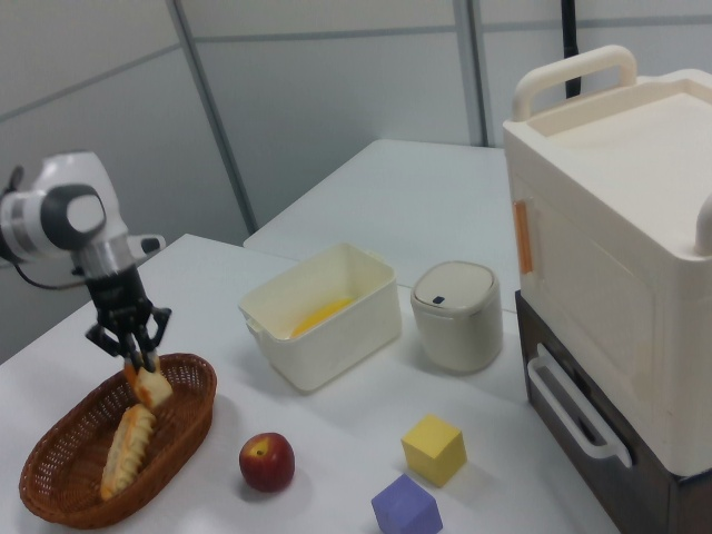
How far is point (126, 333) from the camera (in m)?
1.05
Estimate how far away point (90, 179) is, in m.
0.95
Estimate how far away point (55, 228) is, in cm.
87.1
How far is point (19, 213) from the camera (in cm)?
87.2
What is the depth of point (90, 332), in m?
1.04
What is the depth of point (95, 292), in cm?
100.3
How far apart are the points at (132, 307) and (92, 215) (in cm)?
17.6
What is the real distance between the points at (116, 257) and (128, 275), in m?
0.04
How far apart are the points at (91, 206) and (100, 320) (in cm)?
20.6
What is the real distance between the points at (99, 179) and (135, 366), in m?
0.30
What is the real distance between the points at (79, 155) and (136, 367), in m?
0.34
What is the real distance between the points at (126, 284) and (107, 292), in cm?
2.9
